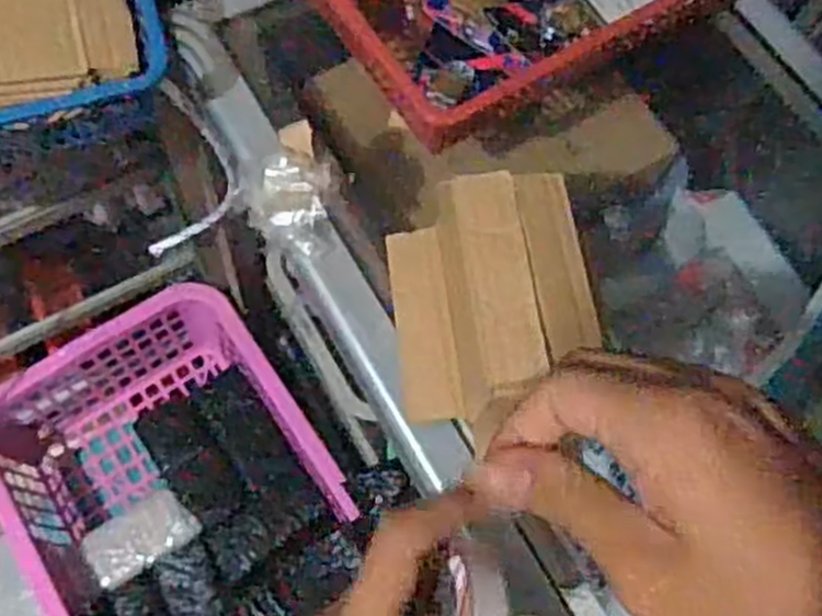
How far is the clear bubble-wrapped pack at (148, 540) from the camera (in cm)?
95.0
